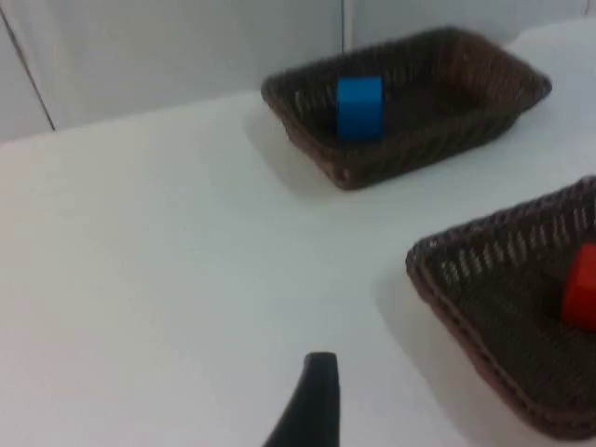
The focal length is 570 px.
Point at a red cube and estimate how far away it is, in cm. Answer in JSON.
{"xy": [578, 312], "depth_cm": 45.9}
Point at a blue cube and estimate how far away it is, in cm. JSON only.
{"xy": [358, 93], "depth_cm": 63.9}
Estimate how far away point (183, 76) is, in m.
0.745
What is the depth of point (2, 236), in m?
0.604
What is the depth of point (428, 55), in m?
0.738
